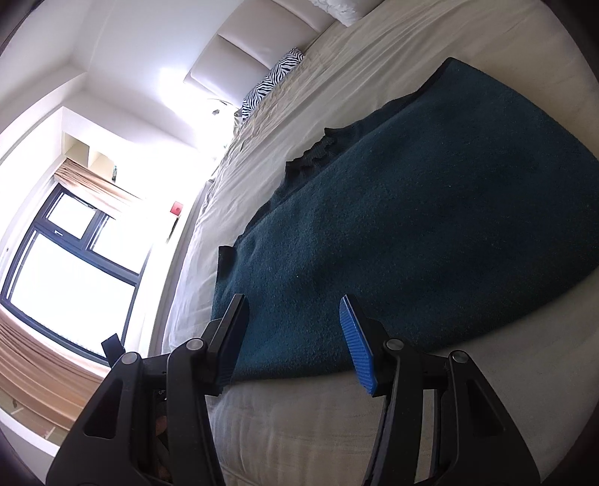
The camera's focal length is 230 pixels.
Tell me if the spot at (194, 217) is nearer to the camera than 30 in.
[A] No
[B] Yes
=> [A] No
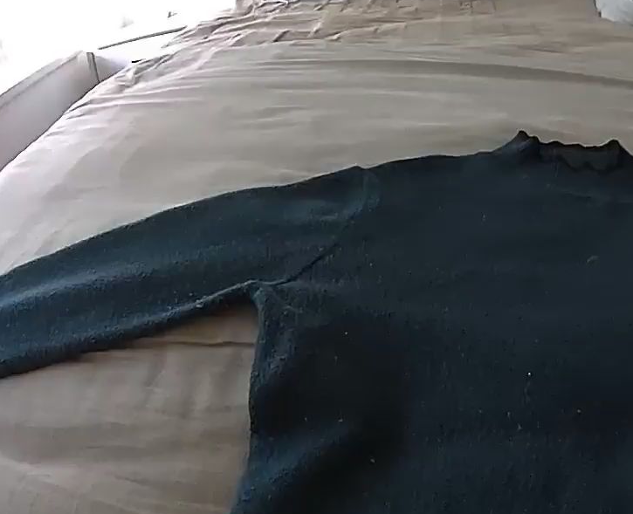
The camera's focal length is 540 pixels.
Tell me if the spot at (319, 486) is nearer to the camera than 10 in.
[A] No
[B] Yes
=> [B] Yes
